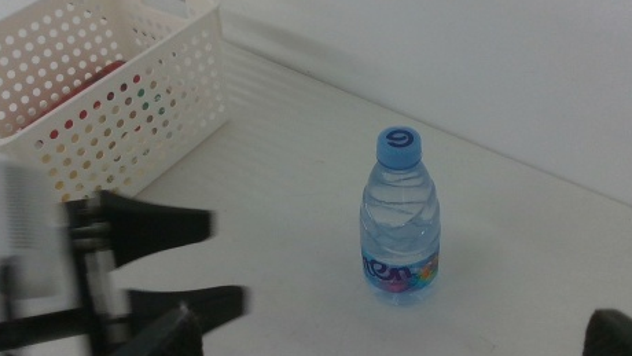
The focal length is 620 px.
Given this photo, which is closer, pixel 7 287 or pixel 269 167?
pixel 7 287

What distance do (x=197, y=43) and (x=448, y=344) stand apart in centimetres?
37.9

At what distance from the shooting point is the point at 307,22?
0.731 m

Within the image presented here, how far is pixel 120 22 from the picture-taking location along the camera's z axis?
2.465 ft

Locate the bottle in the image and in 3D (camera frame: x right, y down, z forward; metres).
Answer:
(400, 219), at (0.062, 0.030, 0.454)

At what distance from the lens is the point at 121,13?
0.741 m

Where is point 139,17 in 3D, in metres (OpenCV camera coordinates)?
(-0.200, -0.182, 0.725)

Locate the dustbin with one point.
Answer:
(98,74)

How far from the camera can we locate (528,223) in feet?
1.904

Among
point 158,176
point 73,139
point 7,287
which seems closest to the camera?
point 7,287

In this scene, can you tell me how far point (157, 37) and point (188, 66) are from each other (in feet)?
0.377

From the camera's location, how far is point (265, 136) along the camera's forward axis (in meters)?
0.706

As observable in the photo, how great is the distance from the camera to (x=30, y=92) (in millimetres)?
696

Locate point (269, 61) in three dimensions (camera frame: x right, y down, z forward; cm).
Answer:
(-6.0, -15.2, 82.0)

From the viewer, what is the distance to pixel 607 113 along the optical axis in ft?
1.785

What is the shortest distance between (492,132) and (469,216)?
10.6 cm

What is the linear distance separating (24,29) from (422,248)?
1.546ft

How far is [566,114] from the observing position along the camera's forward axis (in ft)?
1.881

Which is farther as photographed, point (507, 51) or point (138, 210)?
point (507, 51)
